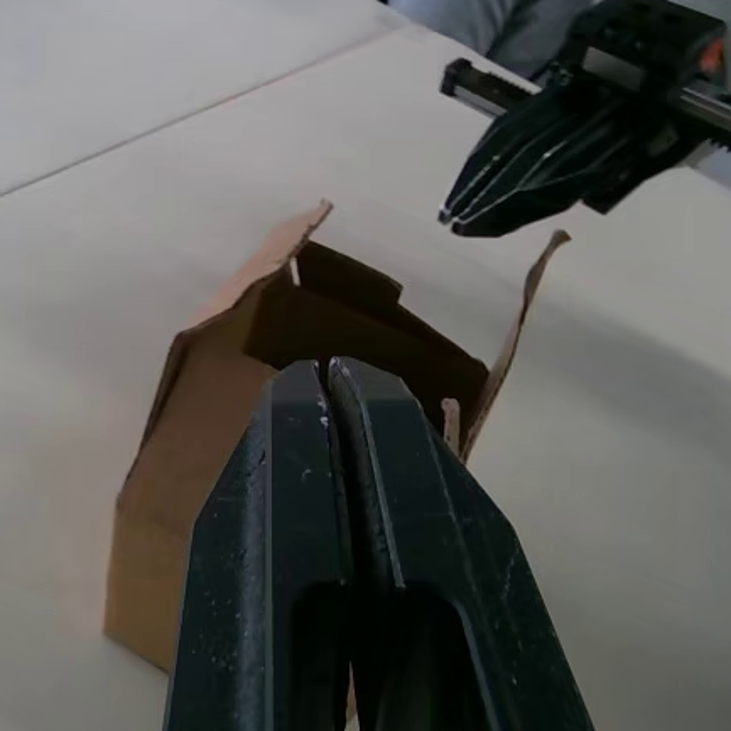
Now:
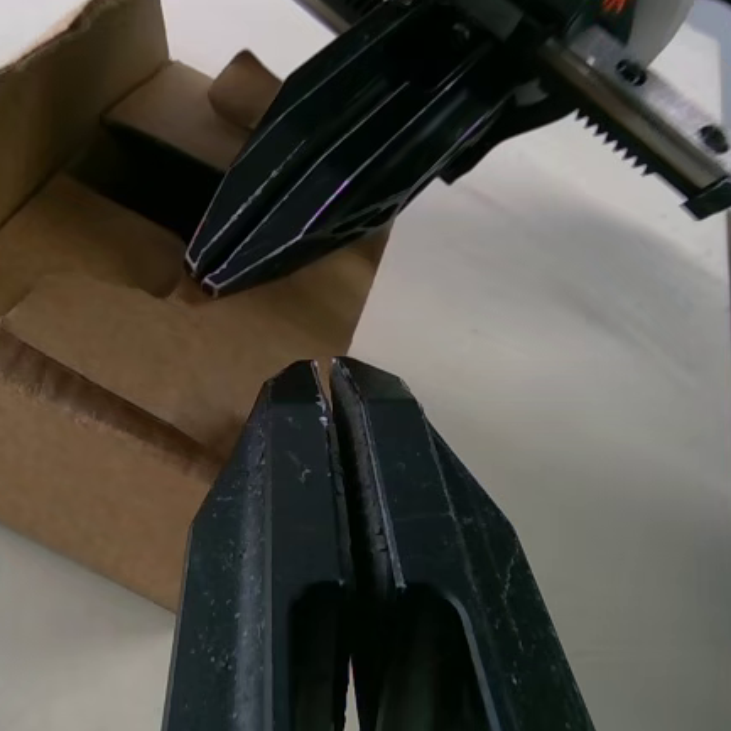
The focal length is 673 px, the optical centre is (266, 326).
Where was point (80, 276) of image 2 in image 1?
hidden
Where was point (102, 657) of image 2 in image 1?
out of view
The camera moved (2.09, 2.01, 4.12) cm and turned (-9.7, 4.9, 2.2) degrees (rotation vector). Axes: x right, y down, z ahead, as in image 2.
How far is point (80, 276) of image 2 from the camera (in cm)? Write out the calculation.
Match in image 1: hidden, so can't triangulate
Estimated depth ≈ 11.5 cm
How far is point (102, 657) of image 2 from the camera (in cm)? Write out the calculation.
Match in image 1: out of view, so can't triangulate
Estimated depth ≈ 13.6 cm
